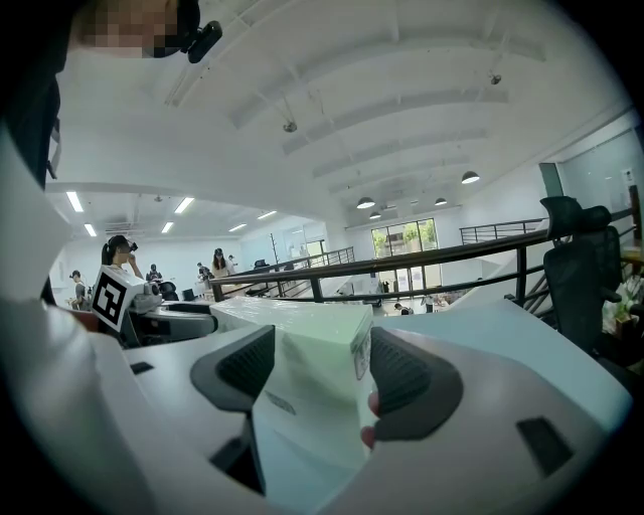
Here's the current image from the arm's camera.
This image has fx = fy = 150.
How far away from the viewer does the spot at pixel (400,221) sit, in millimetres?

6633 millimetres.

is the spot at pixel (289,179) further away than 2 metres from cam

Yes.

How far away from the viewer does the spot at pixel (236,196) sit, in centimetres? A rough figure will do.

221 centimetres.

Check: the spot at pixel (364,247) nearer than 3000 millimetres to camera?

No.

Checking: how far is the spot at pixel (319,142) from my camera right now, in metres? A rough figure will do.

3.29 metres.

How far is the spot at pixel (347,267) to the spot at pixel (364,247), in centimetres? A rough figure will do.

667 centimetres.

